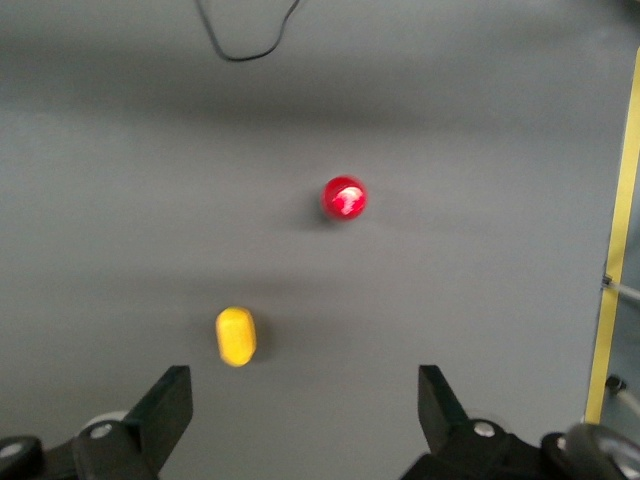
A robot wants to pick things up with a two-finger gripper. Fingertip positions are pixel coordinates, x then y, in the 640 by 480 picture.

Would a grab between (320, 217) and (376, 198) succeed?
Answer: Yes

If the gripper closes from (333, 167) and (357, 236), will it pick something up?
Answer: Yes

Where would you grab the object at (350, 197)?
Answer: [[336, 228], [357, 172]]

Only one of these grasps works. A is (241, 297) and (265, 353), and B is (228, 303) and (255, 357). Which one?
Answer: B

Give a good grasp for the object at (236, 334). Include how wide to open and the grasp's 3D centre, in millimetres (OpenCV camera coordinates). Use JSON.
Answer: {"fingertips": [[216, 334], [261, 330]], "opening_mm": 65, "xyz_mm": [-122, 132, 552]}

